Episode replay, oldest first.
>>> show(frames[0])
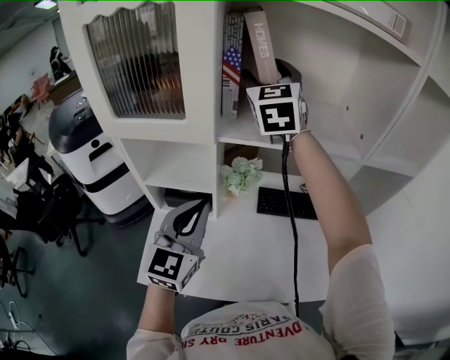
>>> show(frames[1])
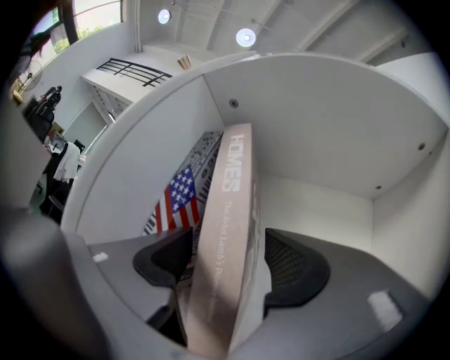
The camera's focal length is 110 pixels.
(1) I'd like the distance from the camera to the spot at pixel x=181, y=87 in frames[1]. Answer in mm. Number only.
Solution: 103
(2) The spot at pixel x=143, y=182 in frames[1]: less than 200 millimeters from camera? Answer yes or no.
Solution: Yes.
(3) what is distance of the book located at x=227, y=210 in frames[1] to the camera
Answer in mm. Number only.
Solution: 84
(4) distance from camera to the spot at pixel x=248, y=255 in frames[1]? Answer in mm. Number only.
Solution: 75
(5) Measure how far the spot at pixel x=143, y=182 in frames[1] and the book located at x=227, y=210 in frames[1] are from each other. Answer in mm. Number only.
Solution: 90
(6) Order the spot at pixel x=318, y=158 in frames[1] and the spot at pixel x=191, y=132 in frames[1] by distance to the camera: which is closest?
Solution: spot at pixel x=191, y=132 in frames[1]
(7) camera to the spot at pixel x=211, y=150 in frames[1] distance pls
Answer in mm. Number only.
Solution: 135
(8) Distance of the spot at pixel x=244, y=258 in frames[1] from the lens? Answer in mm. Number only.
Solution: 63
